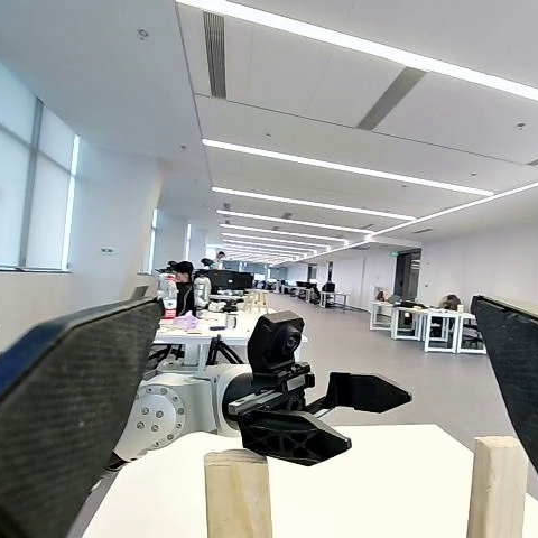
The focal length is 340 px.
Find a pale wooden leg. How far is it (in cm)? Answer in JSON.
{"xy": [237, 473], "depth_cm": 23.6}
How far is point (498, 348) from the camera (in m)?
0.083
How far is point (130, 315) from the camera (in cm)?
8.1
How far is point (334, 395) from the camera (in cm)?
28.6
